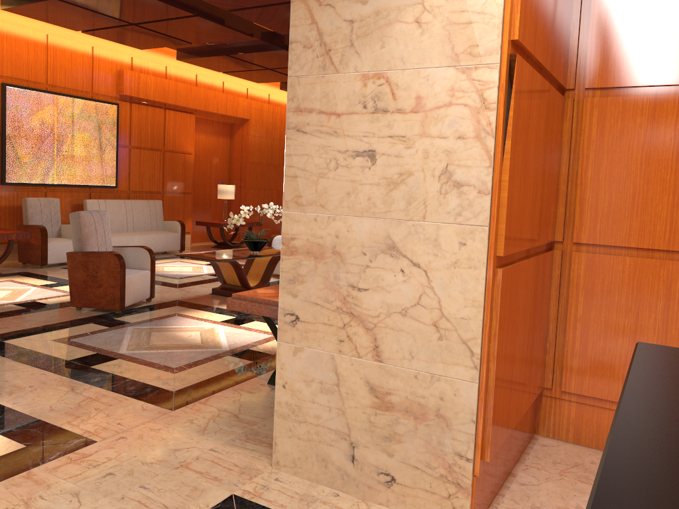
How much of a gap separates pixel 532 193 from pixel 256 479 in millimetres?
1763

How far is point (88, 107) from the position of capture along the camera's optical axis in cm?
958

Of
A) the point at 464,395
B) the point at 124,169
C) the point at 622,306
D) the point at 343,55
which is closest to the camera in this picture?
the point at 464,395

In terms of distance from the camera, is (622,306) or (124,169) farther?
(124,169)

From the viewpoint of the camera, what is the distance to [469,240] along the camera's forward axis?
2.22 m

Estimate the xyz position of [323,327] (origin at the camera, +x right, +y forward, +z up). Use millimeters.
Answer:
(-71, 2565, -420)

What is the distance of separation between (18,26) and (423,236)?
8.55 m

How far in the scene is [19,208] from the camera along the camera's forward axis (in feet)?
28.8

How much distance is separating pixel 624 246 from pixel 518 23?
141 cm

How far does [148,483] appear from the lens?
8.36 feet

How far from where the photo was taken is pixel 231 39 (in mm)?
8078

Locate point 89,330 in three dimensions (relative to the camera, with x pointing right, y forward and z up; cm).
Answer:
(-214, 503, -85)

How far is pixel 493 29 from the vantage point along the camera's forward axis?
7.04ft

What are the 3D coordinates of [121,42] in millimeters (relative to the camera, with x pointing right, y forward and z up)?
(-3178, 8546, 2749)

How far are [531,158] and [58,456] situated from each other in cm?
255

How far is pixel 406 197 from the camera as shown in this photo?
7.69ft

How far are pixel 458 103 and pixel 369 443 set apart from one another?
1.44 meters

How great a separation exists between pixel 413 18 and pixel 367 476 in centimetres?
188

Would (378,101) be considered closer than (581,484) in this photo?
Yes

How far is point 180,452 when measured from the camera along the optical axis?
2.85m

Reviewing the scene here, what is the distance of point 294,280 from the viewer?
2631mm

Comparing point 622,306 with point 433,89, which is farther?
point 622,306

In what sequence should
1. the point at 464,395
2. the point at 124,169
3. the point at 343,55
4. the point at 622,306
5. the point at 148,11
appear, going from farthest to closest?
the point at 124,169
the point at 148,11
the point at 622,306
the point at 343,55
the point at 464,395
